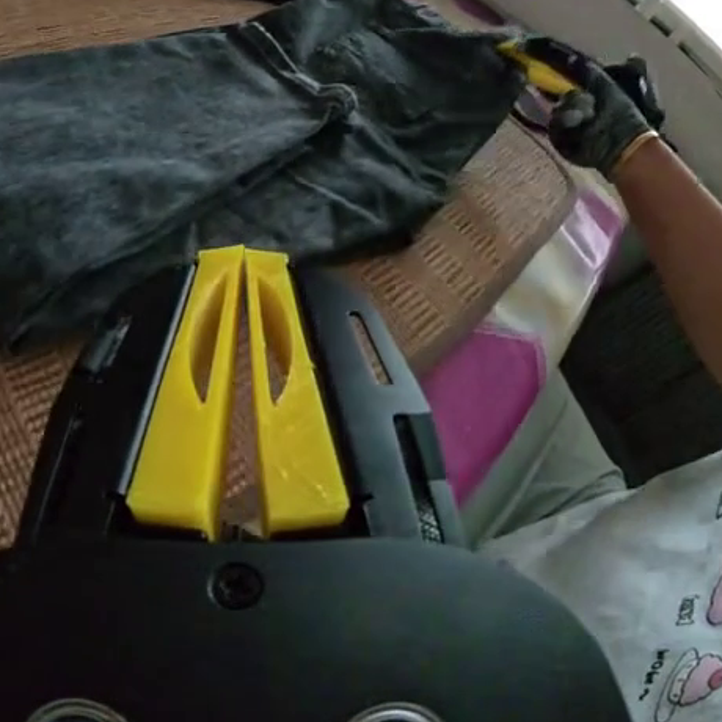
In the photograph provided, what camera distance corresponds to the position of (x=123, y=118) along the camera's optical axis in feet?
0.826

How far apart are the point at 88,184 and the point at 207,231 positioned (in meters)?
0.083

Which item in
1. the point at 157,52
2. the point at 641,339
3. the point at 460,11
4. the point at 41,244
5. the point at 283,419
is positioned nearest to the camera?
the point at 283,419

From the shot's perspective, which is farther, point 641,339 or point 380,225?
point 641,339

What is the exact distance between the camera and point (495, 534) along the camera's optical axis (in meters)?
0.505

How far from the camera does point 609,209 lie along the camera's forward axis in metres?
0.650

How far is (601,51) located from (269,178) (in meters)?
1.210

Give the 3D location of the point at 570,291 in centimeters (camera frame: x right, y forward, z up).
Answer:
(24.0, 48.3, 6.7)

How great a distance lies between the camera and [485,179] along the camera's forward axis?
0.487 metres

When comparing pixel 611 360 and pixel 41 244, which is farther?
pixel 611 360

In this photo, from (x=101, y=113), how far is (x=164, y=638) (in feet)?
1.073

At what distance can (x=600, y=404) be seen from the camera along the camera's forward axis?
1470mm

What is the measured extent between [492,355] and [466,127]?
0.788 ft

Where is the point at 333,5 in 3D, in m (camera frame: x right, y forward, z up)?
(-0.013, 0.443, 0.443)

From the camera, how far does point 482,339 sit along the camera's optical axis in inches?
14.80

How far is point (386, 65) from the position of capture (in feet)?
1.483

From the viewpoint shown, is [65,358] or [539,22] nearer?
[65,358]

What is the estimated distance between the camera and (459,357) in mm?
355

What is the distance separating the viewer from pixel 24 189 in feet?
0.628

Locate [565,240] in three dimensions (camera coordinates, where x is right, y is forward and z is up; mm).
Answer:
(261, 521, 134)

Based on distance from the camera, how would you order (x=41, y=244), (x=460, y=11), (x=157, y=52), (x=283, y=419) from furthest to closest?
(x=460, y=11) > (x=157, y=52) > (x=41, y=244) > (x=283, y=419)

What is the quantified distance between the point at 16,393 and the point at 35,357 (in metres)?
0.024

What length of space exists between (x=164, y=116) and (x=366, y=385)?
29.8 centimetres
